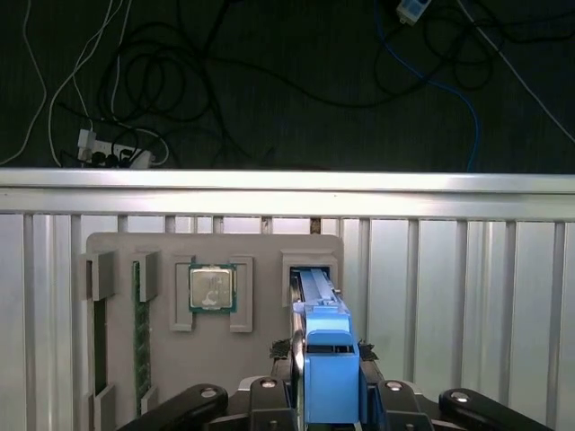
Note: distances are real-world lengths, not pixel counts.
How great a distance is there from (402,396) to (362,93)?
1090 millimetres

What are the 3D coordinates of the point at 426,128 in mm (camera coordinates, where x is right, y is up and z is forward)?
(427, 280, 1088)

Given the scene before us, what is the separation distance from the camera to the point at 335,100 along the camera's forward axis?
3.557 ft

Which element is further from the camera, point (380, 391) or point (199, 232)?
point (199, 232)

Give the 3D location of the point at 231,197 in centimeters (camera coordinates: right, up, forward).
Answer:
(-4.5, 1.8, 28.9)

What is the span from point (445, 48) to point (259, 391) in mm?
1227

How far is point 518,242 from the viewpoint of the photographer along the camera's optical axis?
0.940 feet

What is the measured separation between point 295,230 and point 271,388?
187 millimetres

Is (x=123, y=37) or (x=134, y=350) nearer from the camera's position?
(x=134, y=350)

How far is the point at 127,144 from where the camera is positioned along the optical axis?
1.113m

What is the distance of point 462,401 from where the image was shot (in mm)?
102

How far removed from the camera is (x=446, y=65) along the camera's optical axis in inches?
42.39

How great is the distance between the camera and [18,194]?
29.1cm

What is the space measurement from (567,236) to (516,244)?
0.042 m

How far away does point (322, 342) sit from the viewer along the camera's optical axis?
0.442 feet

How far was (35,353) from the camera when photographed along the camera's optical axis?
29.6 centimetres

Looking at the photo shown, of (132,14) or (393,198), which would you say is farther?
(132,14)
